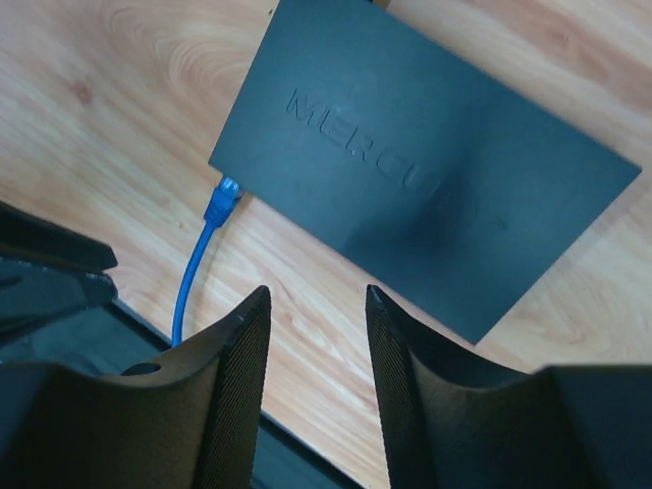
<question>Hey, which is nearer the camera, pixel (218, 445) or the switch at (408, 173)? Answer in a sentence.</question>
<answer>Comparing how far pixel (218, 445) and the switch at (408, 173) are from the camera, the nearer is pixel (218, 445).</answer>
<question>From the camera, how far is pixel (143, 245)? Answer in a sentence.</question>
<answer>The scene depth at pixel (143, 245) is 10.2 inches.</answer>
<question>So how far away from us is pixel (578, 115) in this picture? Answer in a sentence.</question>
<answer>Measured from the camera, pixel (578, 115) is 6.6 inches away.</answer>
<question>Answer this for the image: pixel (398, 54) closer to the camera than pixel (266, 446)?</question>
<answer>Yes.</answer>
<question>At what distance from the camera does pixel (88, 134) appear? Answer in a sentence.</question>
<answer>The distance from the camera to pixel (88, 134) is 9.7 inches.</answer>
